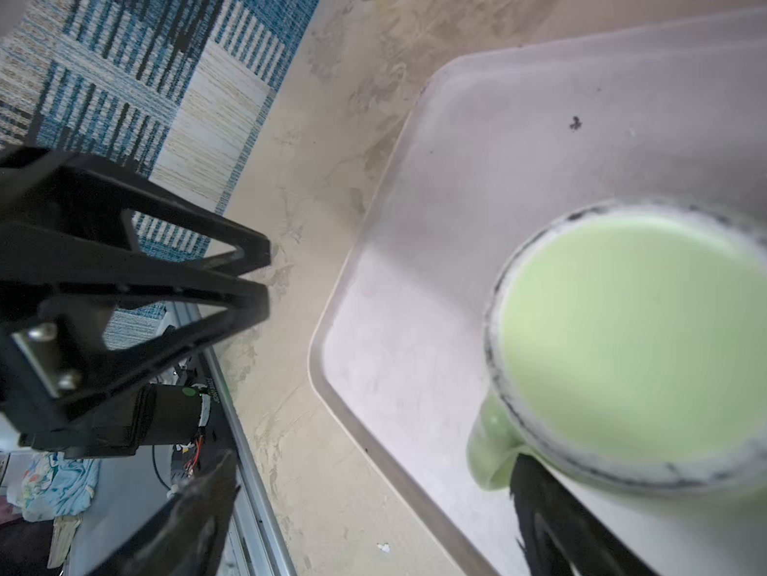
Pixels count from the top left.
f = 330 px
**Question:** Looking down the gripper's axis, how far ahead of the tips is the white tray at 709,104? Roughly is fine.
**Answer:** 11 cm

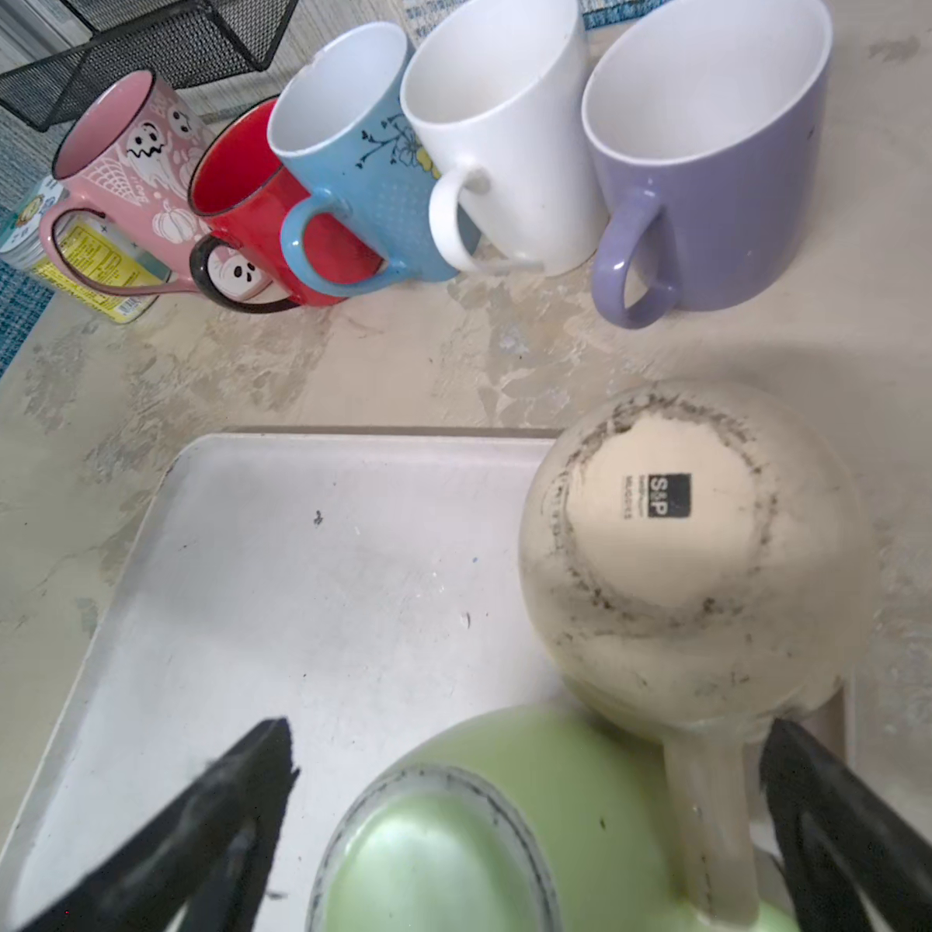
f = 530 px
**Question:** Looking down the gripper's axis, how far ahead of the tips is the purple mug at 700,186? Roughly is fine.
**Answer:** 14 cm

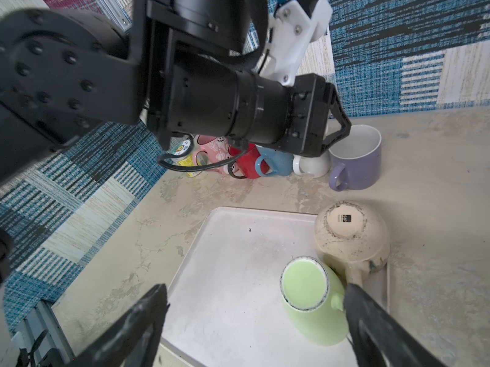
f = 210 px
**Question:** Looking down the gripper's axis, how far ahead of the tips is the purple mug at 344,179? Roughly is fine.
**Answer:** 29 cm

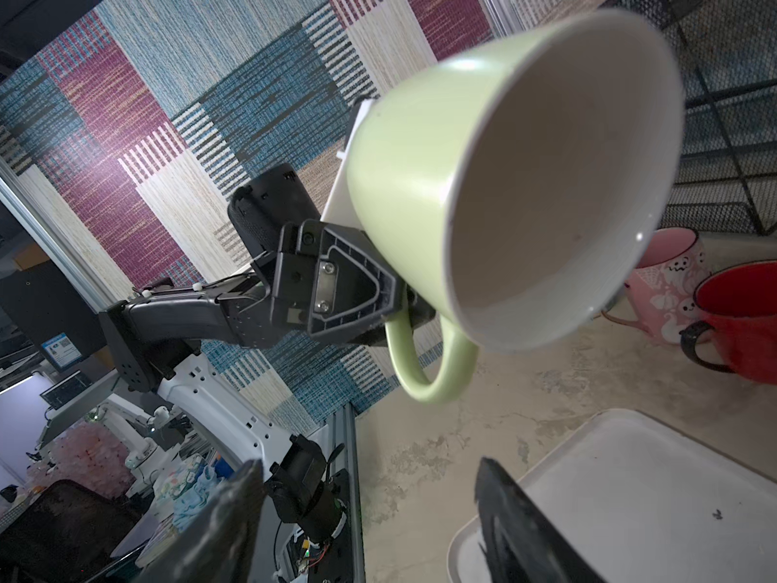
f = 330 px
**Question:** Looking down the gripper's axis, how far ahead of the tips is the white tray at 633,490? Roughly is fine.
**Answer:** 14 cm

